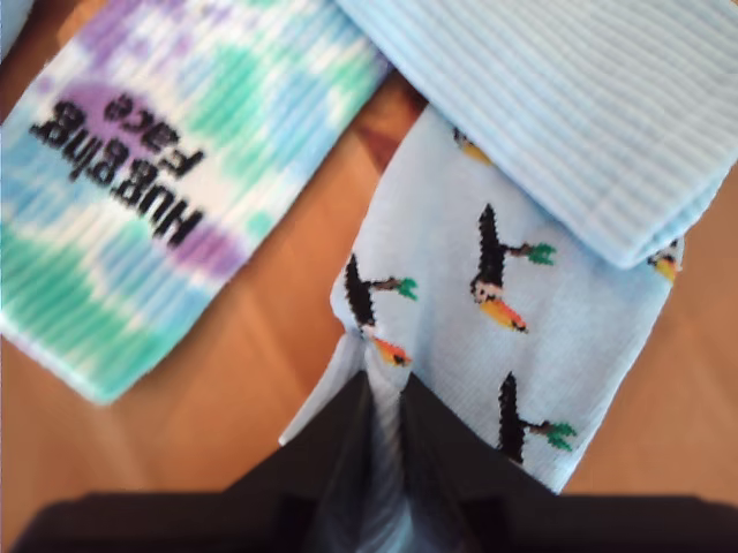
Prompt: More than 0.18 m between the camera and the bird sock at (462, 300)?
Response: no

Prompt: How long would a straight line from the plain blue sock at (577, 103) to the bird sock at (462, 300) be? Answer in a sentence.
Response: The real-world distance between the plain blue sock at (577, 103) and the bird sock at (462, 300) is approximately 0.053 m.

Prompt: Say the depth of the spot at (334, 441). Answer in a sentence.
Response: The spot at (334, 441) lies at roughly 0.094 m from the camera.

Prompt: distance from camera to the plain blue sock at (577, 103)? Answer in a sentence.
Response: The distance from the camera to the plain blue sock at (577, 103) is 0.122 m.

